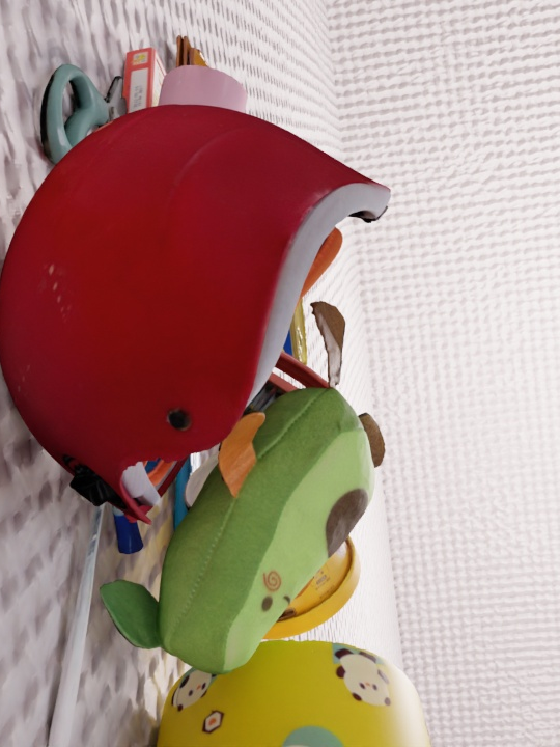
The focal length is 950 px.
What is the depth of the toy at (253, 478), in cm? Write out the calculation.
Opposite edges: (343, 320), (117, 626)
Actual size ≈ 24.1 cm
Size in pixels = √((343 − 117)² + (626 − 320)²) = 380 px
Distance = focal length × actual size / size in pixels = 950 × 24.1 / 380 = 60.2 cm
